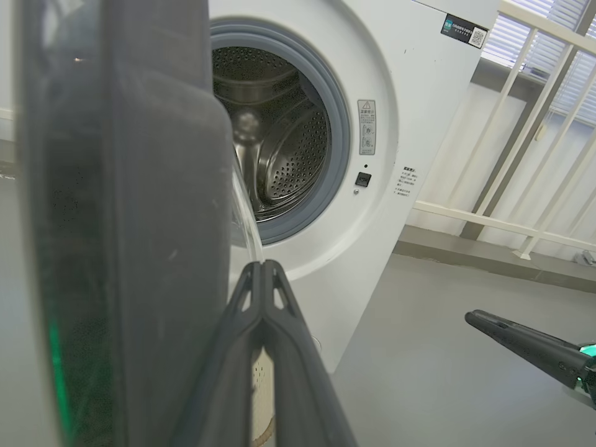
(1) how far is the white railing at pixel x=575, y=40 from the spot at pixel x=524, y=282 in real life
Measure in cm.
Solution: 95.9 cm
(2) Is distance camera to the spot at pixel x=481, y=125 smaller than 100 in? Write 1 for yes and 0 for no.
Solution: 1
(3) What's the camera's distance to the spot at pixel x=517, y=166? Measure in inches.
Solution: 52.1 in
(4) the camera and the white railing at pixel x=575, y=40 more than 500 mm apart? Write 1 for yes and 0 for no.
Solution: 1
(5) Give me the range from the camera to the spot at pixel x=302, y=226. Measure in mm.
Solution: 528 mm
